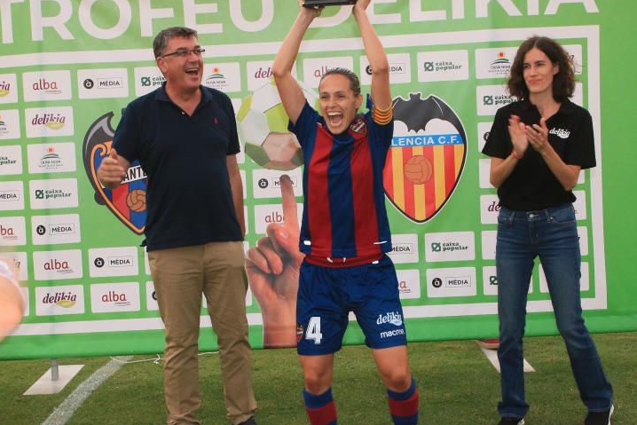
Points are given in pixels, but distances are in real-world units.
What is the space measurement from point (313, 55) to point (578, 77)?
68.2 inches

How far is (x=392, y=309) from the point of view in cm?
377

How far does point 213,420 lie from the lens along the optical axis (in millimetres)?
4939

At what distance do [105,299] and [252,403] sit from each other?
4.74 ft

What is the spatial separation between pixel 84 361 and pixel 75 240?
141 centimetres

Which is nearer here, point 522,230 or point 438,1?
point 522,230

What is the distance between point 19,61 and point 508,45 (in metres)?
3.21

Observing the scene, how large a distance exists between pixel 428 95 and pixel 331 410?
2.32 m

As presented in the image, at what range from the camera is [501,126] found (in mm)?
4341

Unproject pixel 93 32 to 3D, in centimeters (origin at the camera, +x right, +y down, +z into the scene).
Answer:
(-148, -118, 523)

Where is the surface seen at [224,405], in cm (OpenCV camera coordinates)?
(-61, 124, 518)

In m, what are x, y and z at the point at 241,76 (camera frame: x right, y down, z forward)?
(-0.51, -0.90, 5.28)

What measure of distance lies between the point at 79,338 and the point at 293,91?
8.42ft

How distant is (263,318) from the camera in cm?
543

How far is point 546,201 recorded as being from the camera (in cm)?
425

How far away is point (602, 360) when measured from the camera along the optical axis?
5679mm

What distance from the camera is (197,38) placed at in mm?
4668

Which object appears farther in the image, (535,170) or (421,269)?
(421,269)

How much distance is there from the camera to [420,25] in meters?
5.21

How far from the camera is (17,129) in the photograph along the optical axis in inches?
209
